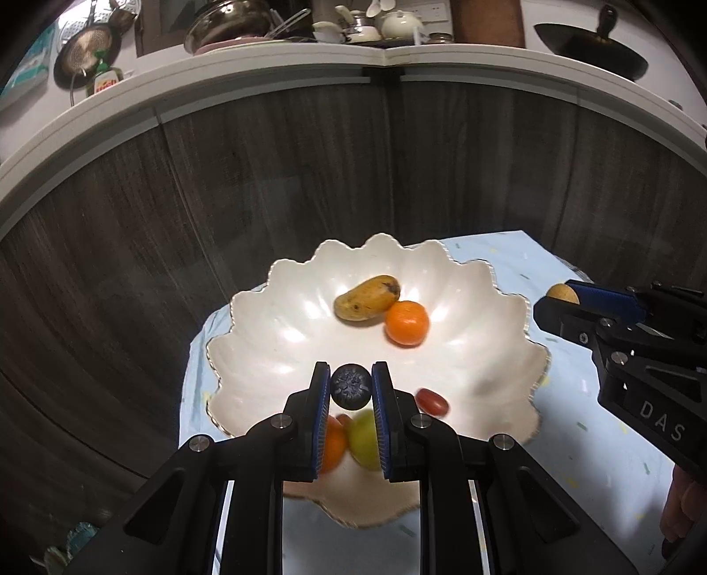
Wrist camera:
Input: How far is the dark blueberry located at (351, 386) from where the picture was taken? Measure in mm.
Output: 115 millimetres
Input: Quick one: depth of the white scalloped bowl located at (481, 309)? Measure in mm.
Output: 254 millimetres
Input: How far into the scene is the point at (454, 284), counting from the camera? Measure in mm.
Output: 281 millimetres
